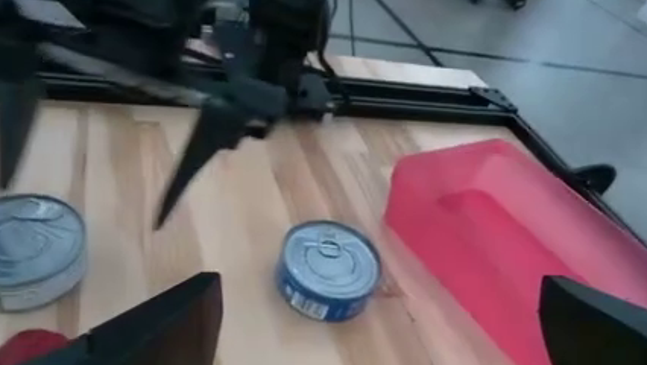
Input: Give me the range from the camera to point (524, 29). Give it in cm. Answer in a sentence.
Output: Along the camera's viewing axis, point (524, 29) is 430.7 centimetres out.
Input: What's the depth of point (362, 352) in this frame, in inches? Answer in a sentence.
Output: Looking through the camera, point (362, 352) is about 14.7 inches away.
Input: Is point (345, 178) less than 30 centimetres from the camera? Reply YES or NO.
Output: NO
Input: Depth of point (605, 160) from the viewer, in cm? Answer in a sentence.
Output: Point (605, 160) is at a depth of 278.3 centimetres.
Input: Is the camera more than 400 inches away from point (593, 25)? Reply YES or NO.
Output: NO
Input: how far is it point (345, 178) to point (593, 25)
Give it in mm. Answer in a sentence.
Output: distance from point (345, 178) to point (593, 25) is roughly 5434 millimetres
